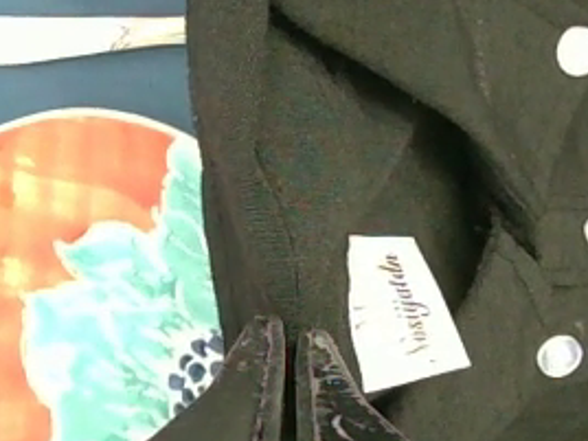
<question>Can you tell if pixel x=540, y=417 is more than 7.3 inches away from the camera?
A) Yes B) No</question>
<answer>A) Yes</answer>
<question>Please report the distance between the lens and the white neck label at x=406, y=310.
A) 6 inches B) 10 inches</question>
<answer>A) 6 inches</answer>
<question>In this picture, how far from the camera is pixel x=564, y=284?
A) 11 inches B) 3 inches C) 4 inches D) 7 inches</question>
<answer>A) 11 inches</answer>
